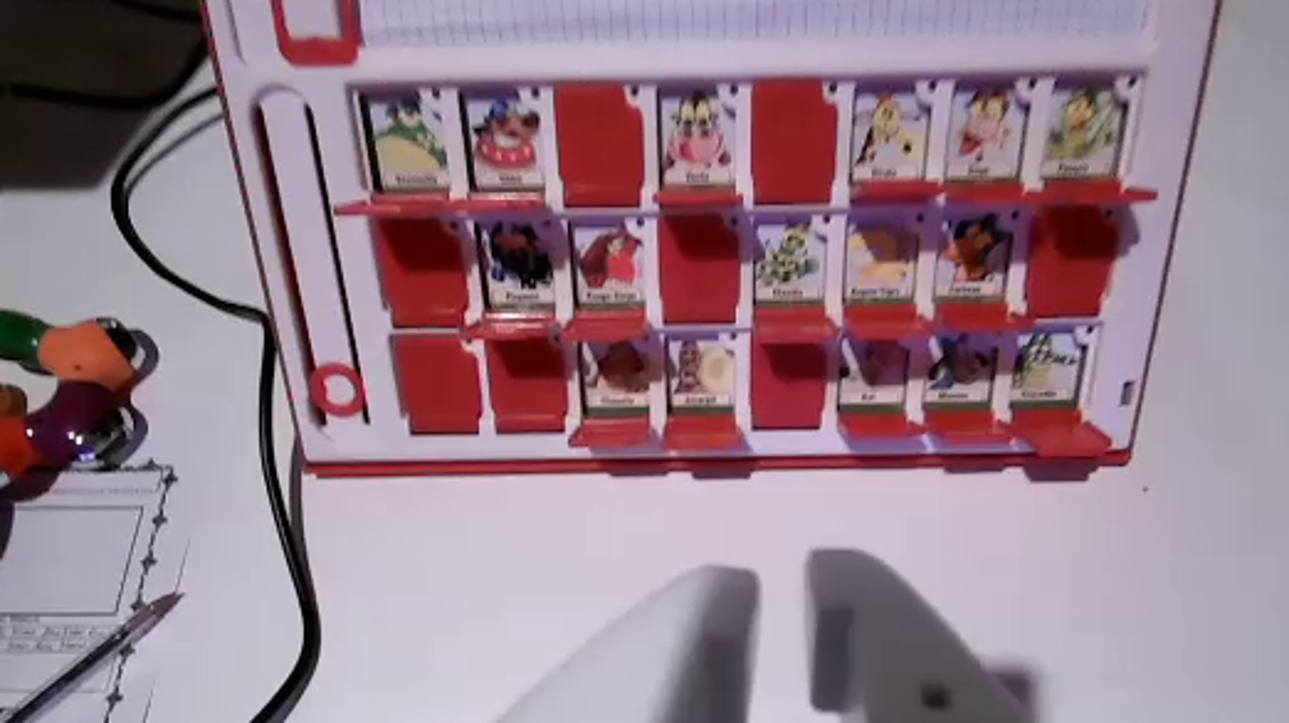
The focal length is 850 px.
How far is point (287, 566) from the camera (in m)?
0.31
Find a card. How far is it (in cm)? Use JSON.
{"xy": [403, 132], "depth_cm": 27.4}
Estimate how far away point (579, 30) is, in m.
0.26
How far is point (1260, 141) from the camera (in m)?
0.38
